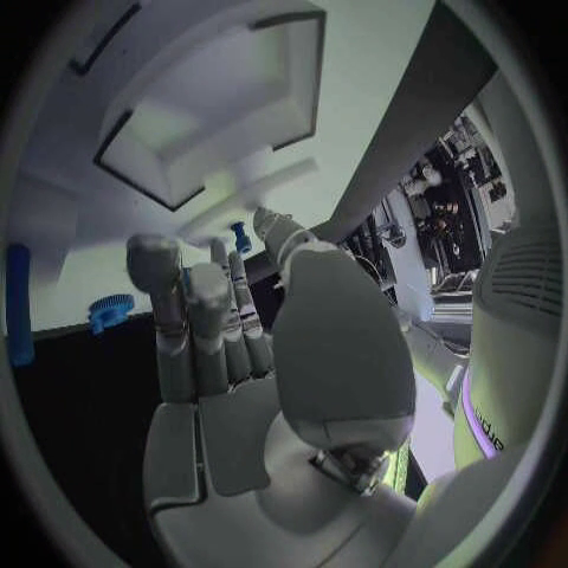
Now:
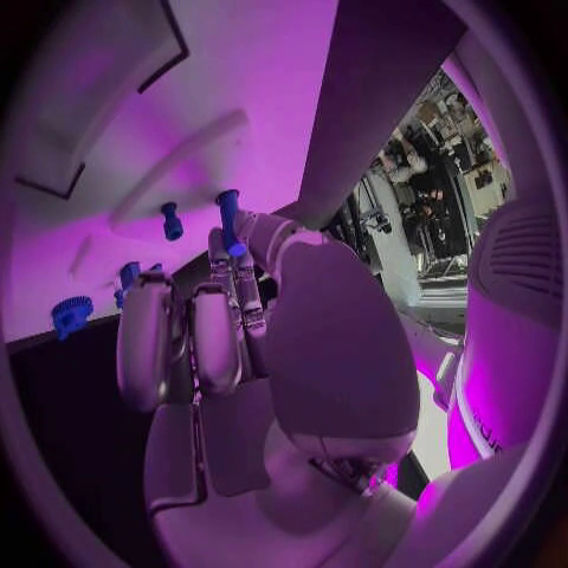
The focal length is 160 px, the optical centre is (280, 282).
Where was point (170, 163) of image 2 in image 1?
[252, 190]
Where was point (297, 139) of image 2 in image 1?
[343, 176]
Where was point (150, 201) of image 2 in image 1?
[224, 218]
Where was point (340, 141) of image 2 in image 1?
[373, 175]
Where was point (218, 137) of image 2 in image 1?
[292, 175]
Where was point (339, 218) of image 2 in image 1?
[357, 231]
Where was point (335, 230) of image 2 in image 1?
[352, 241]
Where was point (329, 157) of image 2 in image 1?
[362, 187]
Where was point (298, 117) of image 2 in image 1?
[348, 161]
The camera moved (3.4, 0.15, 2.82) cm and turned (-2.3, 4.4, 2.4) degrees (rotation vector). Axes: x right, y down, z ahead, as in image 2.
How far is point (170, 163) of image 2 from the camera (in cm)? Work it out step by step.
Same point in image 1: (252, 190)
Lens distortion: too large to triangulate
Depth by eye ≈ 7.0 cm
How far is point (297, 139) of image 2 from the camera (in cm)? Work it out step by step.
Same point in image 1: (343, 176)
Lens distortion: too large to triangulate
Depth by eye ≈ 11.0 cm
